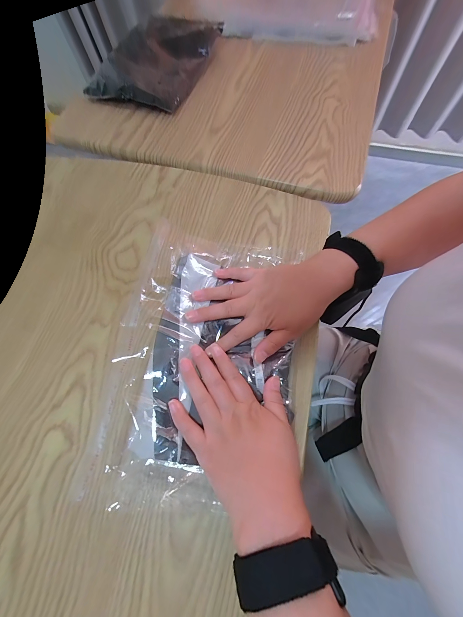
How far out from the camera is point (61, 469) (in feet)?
0.815

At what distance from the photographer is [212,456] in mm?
209

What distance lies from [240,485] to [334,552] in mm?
352

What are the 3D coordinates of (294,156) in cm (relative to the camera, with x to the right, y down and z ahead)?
(10.9, -26.4, 40.4)

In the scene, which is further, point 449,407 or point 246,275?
point 246,275

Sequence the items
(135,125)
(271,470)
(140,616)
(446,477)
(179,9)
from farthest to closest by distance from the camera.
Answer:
(179,9)
(135,125)
(140,616)
(271,470)
(446,477)

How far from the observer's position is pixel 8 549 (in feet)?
0.742

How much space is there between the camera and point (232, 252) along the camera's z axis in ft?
1.024

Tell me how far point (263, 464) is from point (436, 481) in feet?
0.358

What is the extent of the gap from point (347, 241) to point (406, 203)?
90mm

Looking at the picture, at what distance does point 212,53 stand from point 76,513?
2.623 feet

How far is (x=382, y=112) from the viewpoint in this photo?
128.4 cm

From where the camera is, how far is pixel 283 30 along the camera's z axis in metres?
0.554

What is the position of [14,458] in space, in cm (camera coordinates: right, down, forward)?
(-23.8, 16.5, 25.5)

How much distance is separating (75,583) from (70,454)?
4.25 inches

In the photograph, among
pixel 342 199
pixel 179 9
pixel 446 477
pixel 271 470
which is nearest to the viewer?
pixel 446 477

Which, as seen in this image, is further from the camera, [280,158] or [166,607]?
[280,158]

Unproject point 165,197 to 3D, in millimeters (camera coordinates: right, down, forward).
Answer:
(-108, -182, 380)

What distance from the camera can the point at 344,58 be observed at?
1.661ft

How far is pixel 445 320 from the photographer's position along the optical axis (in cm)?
15.7

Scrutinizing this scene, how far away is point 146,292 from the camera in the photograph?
0.817ft

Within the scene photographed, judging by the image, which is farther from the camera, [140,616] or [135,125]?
[135,125]

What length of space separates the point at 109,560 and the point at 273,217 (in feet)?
1.457
